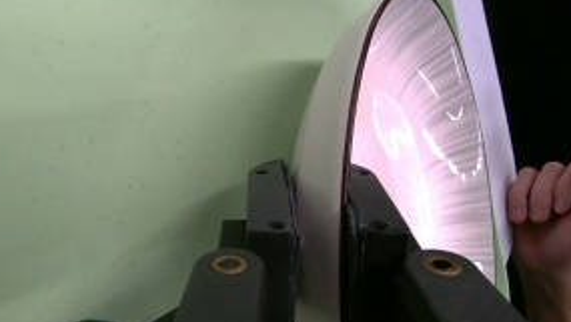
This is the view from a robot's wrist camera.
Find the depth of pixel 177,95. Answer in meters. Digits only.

0.113

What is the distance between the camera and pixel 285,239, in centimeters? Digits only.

7.6

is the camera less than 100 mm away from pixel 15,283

yes

